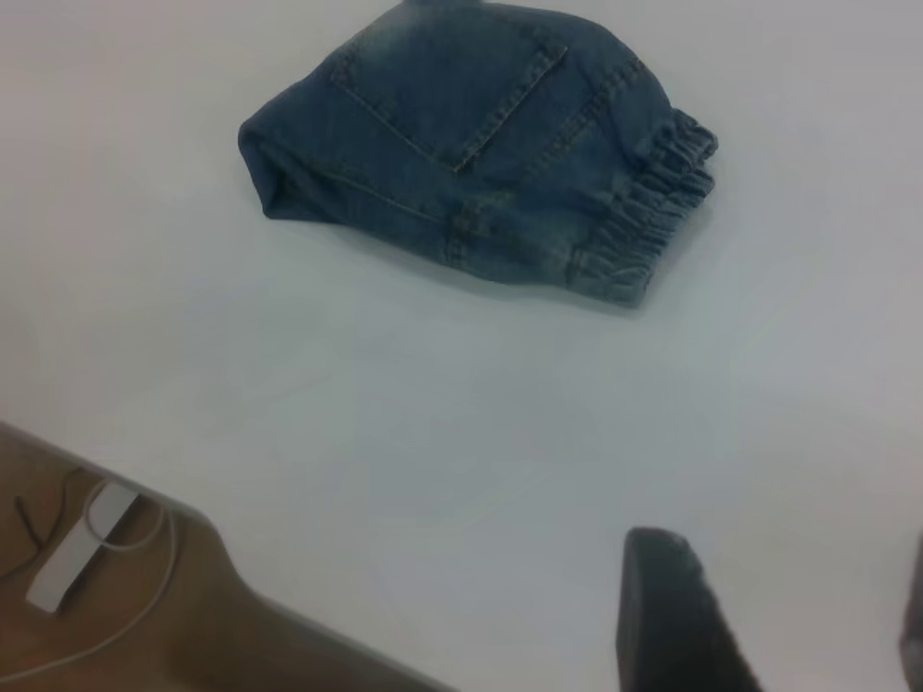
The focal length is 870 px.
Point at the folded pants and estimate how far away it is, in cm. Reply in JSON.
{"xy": [476, 146], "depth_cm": 53.1}
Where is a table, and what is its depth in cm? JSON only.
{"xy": [505, 433], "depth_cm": 47.2}
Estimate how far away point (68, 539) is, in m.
1.405
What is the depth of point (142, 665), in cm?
129.0
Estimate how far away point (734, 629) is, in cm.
40.4
